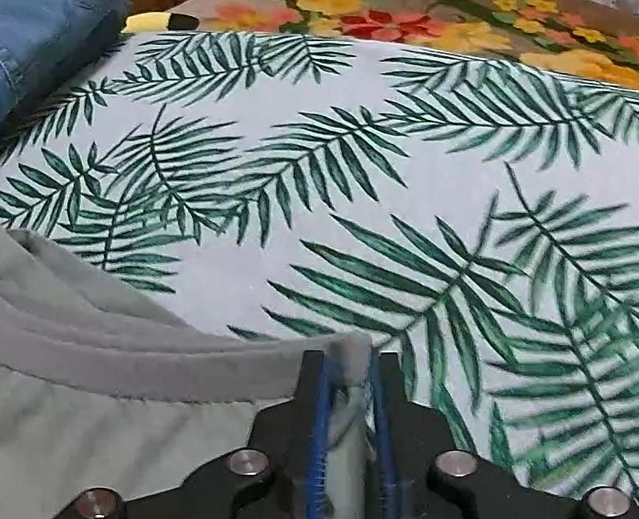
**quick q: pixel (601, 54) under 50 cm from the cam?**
no

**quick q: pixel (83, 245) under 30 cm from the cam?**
yes

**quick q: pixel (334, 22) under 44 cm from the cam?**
no

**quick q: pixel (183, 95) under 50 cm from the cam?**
yes

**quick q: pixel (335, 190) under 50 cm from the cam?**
yes

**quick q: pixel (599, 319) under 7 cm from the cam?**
no

